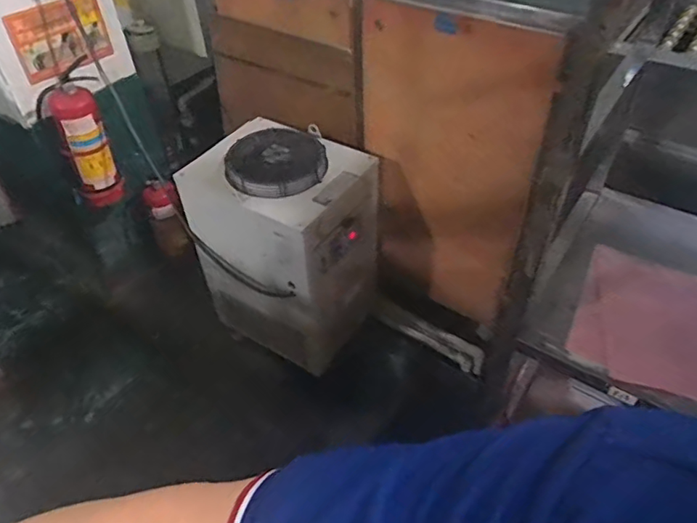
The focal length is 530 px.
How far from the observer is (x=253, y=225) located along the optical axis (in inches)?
52.99

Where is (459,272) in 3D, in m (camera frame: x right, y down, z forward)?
(0.341, 0.035, 1.637)

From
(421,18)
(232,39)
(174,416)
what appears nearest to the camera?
(421,18)

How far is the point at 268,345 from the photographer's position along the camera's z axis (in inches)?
68.24

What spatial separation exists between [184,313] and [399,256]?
82.8cm

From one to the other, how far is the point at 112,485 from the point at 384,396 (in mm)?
911

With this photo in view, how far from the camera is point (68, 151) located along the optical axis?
1.58m

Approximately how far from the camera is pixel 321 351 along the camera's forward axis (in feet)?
5.43

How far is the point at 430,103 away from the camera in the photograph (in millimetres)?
1304

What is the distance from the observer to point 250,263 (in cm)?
146.1

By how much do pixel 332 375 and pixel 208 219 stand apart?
2.124 ft

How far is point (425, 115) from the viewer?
4.380 ft

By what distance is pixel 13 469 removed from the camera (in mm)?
1587

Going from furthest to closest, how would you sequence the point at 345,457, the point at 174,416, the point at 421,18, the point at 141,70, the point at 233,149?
the point at 141,70 > the point at 174,416 > the point at 233,149 > the point at 421,18 > the point at 345,457

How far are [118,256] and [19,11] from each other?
0.85 metres

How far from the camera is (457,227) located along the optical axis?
1.55 m

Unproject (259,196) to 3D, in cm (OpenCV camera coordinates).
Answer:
(-22.4, -16.3, 133.6)

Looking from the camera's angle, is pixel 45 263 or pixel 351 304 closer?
pixel 351 304

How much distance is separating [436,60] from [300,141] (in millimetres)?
418

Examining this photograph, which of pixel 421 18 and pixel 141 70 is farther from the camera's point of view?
pixel 141 70

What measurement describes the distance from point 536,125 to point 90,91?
1.21 meters

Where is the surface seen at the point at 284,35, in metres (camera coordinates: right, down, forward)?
(-0.174, -0.619, 1.455)

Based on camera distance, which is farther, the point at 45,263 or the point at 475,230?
the point at 45,263
